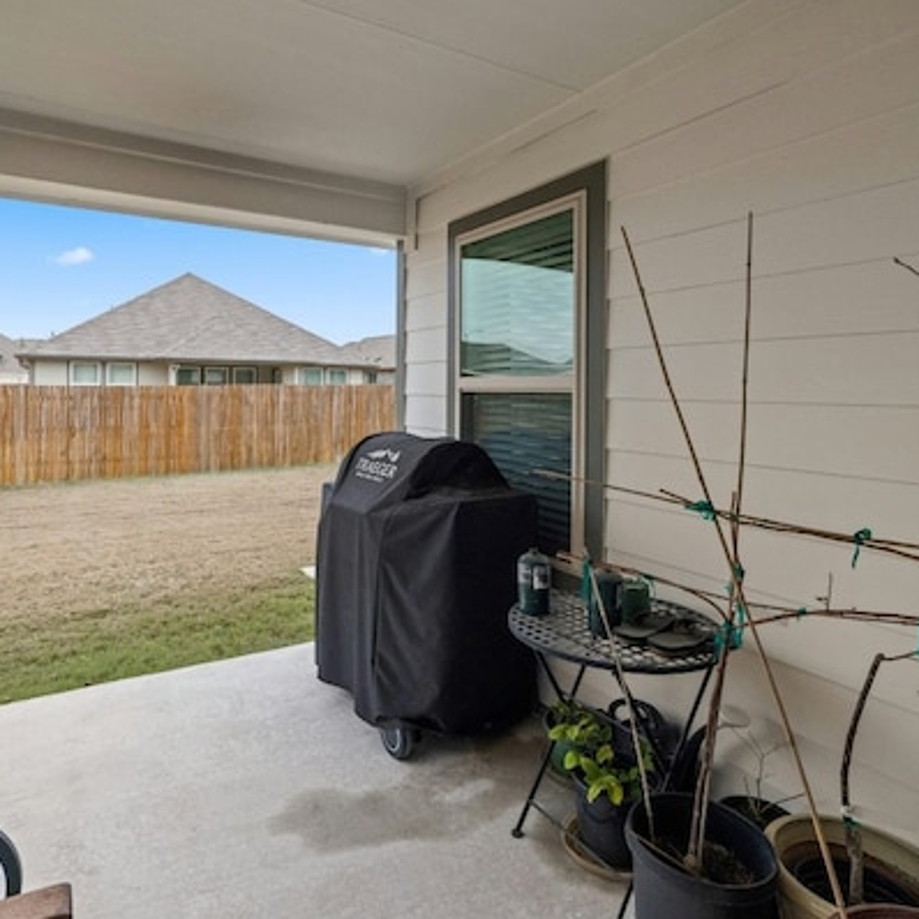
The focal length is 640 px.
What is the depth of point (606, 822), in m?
1.933
